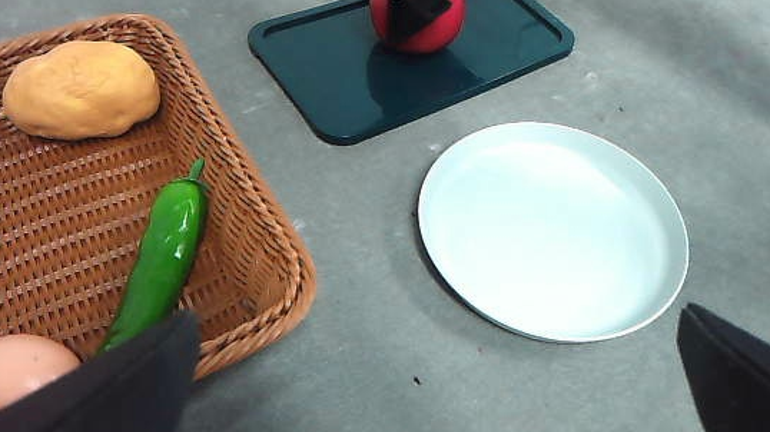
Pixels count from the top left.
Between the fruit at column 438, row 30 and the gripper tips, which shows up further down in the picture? the gripper tips
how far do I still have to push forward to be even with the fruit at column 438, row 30 approximately 44.4 cm
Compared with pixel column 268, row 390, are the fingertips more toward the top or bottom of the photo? top
